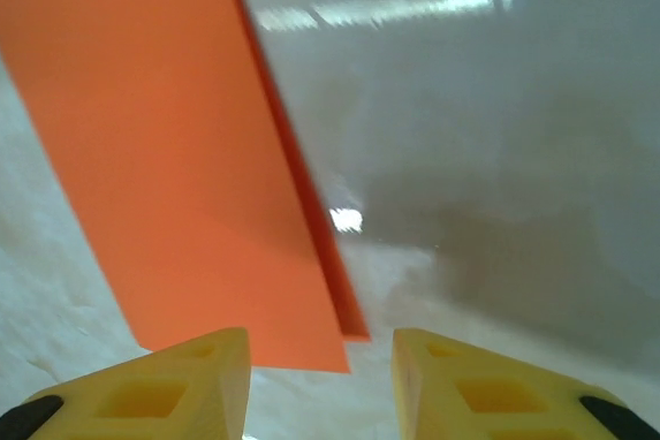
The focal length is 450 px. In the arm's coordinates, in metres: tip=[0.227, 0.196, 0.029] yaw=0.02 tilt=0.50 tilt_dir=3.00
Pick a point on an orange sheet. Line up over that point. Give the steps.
Orange sheet: at (107, 2)
Going straight down, the gripper lands at: (365, 290)
Gap right in the image ≈ -0.073 m
Gap up in the image ≈ 0.067 m
Image right, in the arm's axes = (cos(yaw), sin(yaw)) = (cos(0.02), sin(0.02)) = (1.000, 0.020)
Image up, in the arm's axes = (-sin(yaw), cos(yaw)) = (-0.020, 1.000)
Move = gap right × image right + gap up × image up = -0.073 × (1.000, 0.020) + 0.067 × (-0.020, 1.000) = (-0.074, 0.066) m
Goal = tip + move = (0.227, 0.196) + (-0.074, 0.066) = (0.153, 0.262) m
Length of the move = √((-0.074)² + 0.066²) = 0.099 m
Lined up before the move (within 0.02 m)? 0.099 ≥ 0.02, so no
